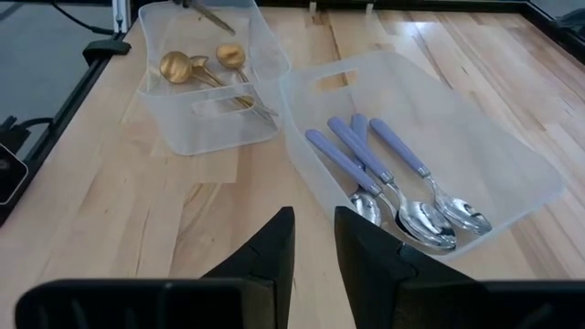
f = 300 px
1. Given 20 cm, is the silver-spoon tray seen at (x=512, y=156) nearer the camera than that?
No.
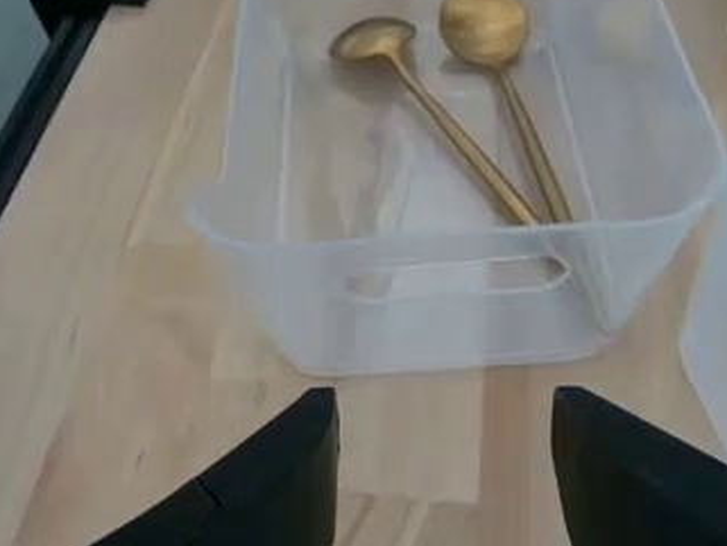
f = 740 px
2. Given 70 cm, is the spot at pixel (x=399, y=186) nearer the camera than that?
Yes.
